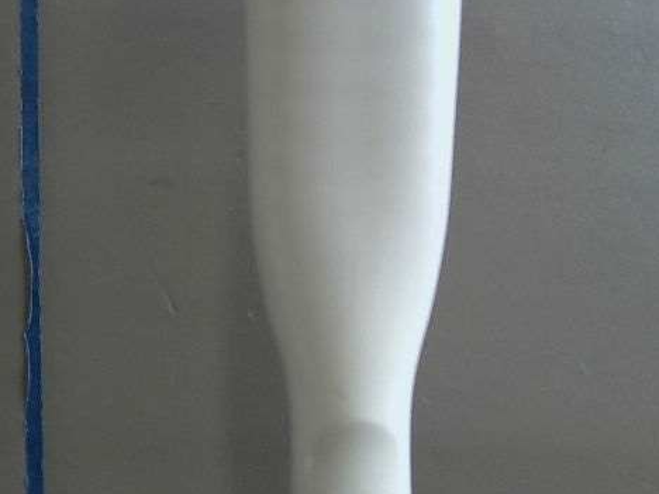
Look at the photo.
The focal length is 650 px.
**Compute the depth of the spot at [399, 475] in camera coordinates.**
Roughly 137 millimeters

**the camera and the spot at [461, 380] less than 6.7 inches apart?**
No

